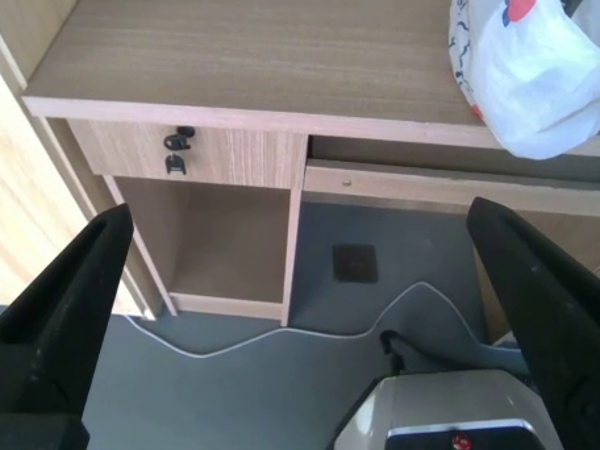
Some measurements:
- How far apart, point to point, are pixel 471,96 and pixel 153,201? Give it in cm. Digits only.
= 53.7
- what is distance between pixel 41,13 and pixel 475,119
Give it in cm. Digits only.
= 48.0
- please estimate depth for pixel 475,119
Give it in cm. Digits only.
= 45.7
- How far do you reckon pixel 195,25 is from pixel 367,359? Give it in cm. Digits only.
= 76.3
